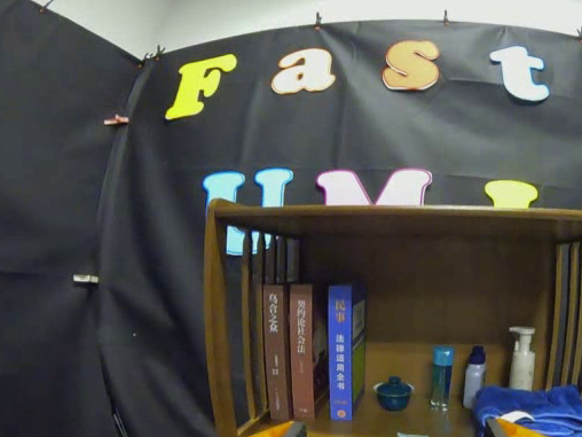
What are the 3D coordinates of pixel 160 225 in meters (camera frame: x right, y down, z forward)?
(-0.477, 0.012, 1.316)

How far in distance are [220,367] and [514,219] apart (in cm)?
42.1

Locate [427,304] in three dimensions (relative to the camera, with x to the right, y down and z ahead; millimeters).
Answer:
(266, 193, 684)

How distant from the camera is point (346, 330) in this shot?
56.8cm

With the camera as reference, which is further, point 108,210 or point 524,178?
point 108,210

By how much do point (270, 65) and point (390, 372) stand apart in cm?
135.3

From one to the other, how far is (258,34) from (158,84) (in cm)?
51.0

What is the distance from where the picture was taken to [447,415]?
520 mm

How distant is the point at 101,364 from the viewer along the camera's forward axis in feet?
4.001

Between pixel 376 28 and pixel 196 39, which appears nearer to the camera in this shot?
pixel 376 28

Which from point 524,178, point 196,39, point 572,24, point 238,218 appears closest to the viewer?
point 238,218

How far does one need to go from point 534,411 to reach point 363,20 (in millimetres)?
1710

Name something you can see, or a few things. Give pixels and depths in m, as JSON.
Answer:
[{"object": "small white bottle", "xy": [473, 376], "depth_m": 0.544}, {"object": "small dark blue lidded pot", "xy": [393, 392], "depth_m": 0.568}, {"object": "blue cloth", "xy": [540, 412], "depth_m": 0.360}, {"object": "white pump bottle", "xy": [522, 358], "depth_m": 0.514}]

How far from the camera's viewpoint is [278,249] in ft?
2.294

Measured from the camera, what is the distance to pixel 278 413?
0.557 metres

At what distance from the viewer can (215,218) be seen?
1.619 feet

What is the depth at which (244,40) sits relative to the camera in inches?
61.57

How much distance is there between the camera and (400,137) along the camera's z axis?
3.796 ft
